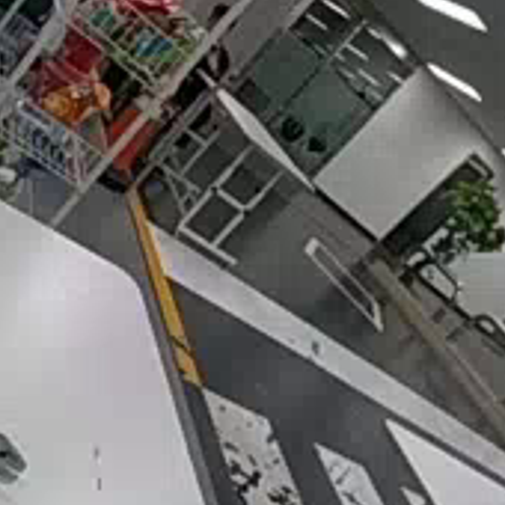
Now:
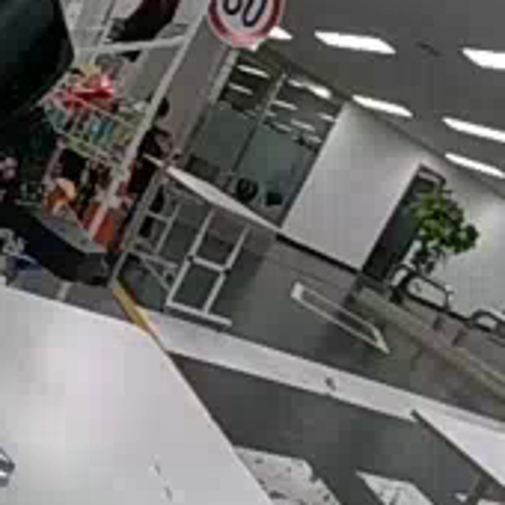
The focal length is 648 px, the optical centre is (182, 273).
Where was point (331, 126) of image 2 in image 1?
[396, 87]
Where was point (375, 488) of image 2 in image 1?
[326, 463]
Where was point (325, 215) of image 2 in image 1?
[362, 177]
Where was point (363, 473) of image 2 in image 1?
[320, 446]
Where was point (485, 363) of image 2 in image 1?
[471, 366]
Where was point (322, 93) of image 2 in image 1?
[397, 51]
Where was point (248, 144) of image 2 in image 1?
[307, 82]
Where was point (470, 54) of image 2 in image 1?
out of view
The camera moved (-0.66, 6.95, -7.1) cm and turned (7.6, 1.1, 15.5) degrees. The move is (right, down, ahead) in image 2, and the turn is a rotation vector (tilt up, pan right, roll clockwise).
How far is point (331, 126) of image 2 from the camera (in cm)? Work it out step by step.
In image 1: (396, 87)
Lens distortion: small
With the camera's turn undone = (396, 87) rotated by (-7.6, -1.1, -15.5) degrees = (332, 131)
Disparity in y = 131 − 126 = 5 px, too small to triangulate
Depth ≈ 614.3 cm
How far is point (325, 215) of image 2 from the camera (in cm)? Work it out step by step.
In image 1: (362, 177)
Lens distortion: small
With the camera's turn undone = (362, 177) rotated by (-7.6, -1.1, -15.5) degrees = (326, 221)
Disparity in y = 221 − 215 = 6 px, too small to triangulate
Depth ≈ 632.7 cm
